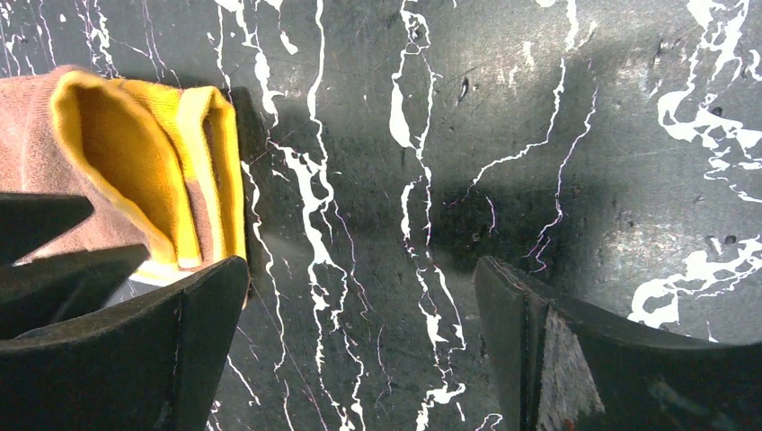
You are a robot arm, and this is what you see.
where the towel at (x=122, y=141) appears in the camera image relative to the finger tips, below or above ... above
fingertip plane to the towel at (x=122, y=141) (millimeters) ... 82
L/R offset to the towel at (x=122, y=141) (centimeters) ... left by 12.7
